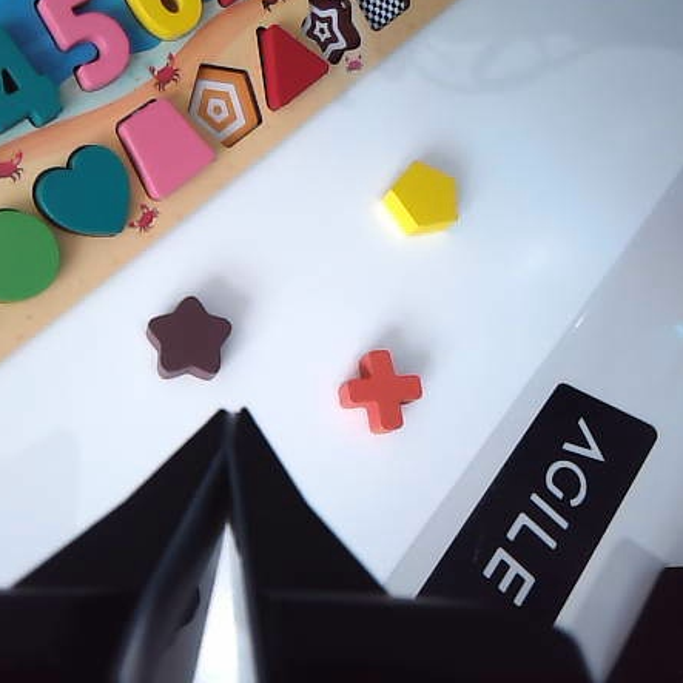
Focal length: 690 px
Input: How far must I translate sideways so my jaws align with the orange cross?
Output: Right by 46 millimetres.
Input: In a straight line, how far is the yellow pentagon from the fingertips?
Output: 218 millimetres.
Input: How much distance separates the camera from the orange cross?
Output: 291 millimetres.
